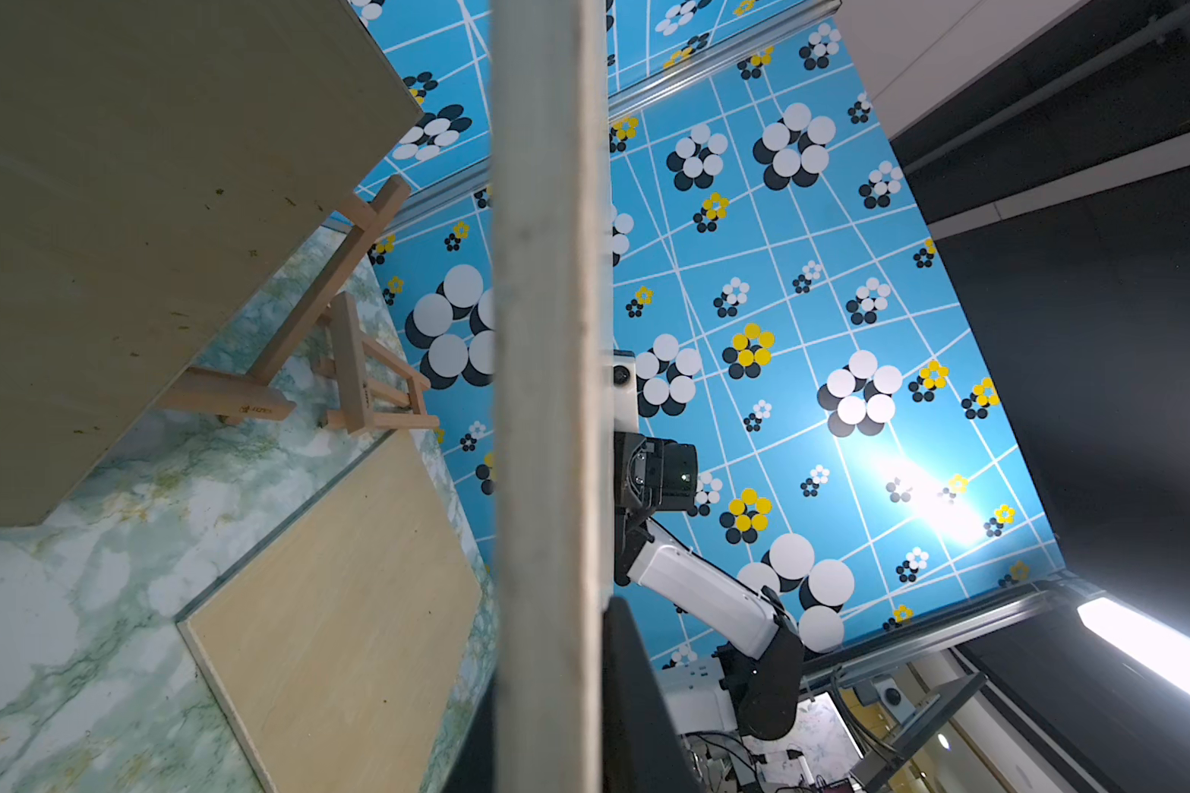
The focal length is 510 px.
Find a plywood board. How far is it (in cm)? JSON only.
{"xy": [325, 640], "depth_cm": 49.1}
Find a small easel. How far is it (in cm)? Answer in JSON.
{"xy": [239, 396], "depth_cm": 42.9}
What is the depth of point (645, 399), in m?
0.930
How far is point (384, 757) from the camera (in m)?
0.510
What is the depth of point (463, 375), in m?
0.980
